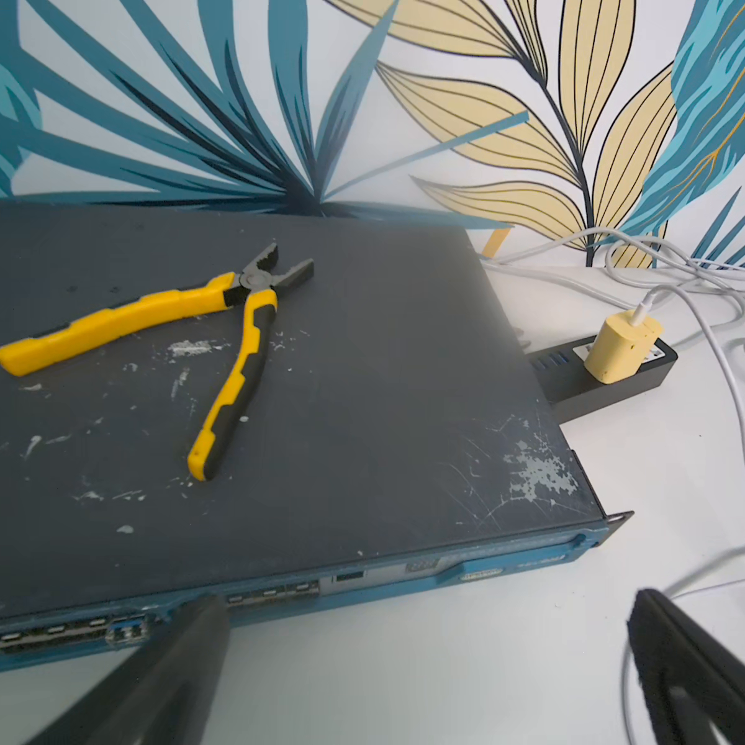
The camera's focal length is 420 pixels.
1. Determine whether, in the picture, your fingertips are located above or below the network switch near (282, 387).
below
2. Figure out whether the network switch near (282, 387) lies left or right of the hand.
left
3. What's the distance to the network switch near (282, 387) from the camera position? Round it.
24 centimetres
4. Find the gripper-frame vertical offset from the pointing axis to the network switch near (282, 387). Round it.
3 centimetres down
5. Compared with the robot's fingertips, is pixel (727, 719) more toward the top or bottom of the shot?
bottom
